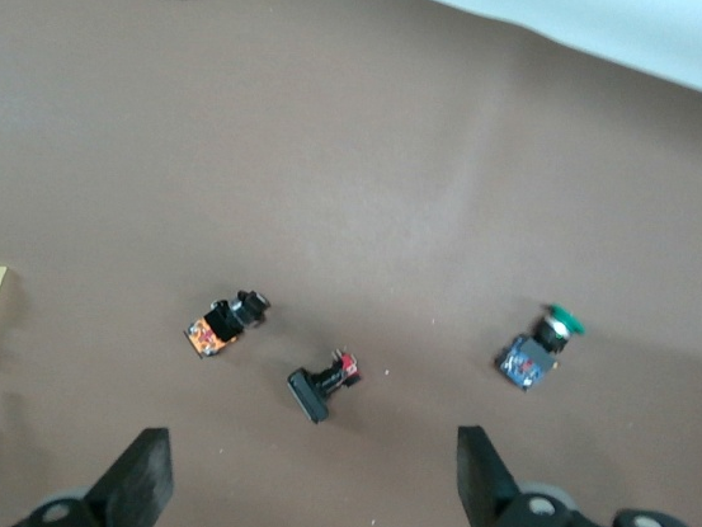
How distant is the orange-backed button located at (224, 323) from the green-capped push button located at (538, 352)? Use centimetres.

28.7 cm

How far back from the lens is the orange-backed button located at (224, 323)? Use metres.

0.458 m

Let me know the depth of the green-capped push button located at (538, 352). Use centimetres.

43.8 cm

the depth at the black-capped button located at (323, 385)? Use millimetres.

458 mm

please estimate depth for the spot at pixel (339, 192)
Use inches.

18.9 in

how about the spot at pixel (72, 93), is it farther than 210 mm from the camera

yes

